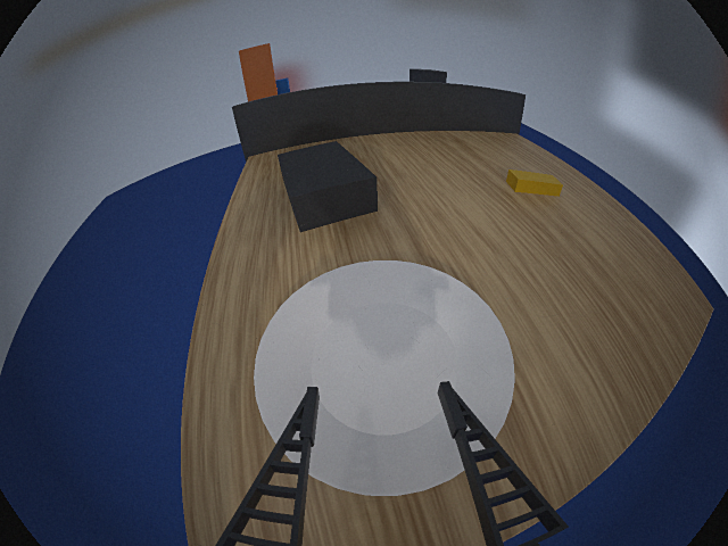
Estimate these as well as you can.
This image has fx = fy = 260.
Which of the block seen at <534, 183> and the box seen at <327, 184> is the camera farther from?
the block
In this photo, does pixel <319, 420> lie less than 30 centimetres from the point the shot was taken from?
yes
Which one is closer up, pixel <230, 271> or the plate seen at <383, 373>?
the plate seen at <383, 373>
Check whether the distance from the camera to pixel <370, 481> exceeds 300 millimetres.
no
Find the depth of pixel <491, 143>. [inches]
approx. 24.1 inches
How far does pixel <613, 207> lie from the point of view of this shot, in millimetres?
approx. 395 millimetres
